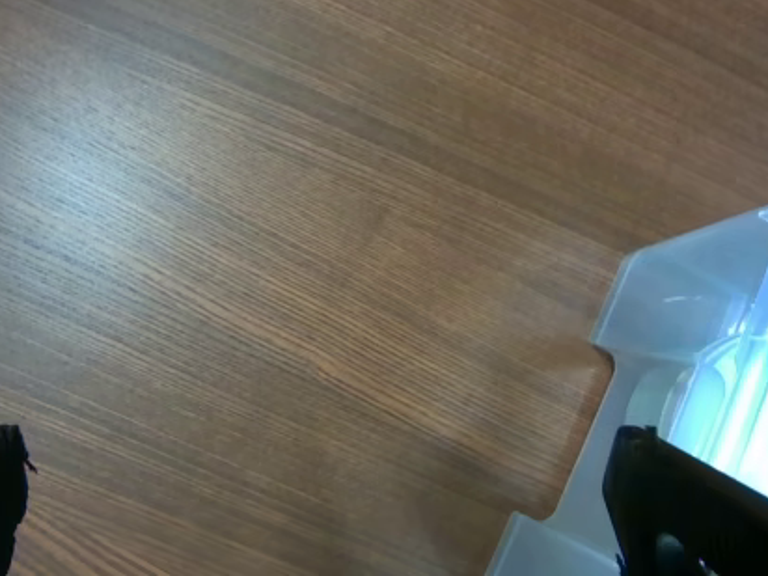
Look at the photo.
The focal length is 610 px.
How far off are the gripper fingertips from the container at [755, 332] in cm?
19.6
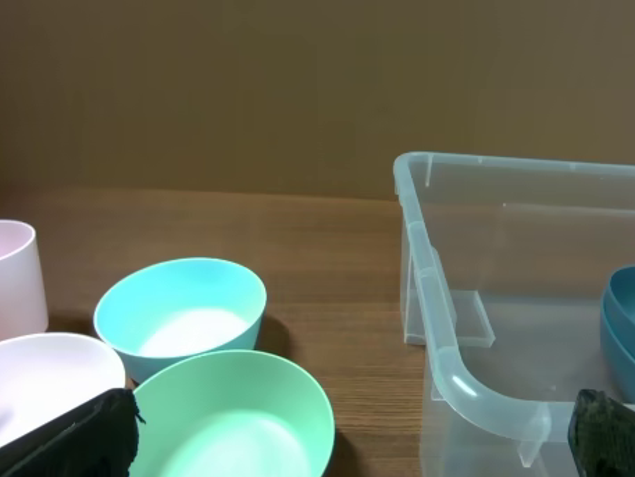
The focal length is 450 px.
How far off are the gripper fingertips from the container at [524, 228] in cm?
33.8
